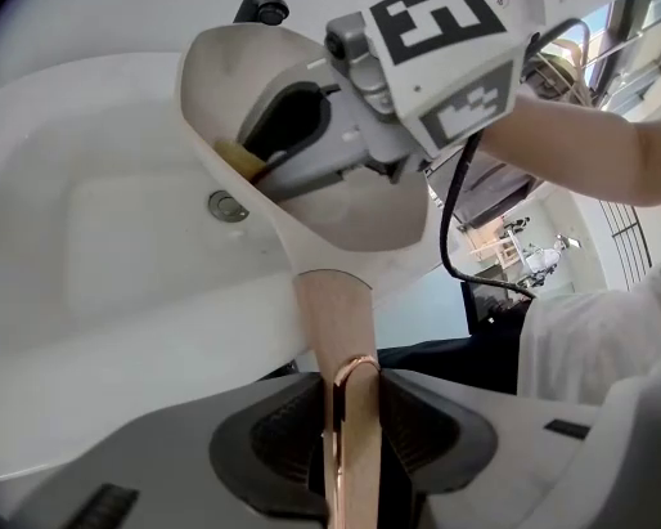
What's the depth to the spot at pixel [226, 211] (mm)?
254
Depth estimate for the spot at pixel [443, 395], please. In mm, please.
60
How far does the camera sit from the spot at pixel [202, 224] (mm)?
234
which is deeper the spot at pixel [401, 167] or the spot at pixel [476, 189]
spot at pixel [476, 189]
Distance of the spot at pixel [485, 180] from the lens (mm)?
563
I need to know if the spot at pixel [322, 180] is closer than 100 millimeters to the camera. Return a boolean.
False
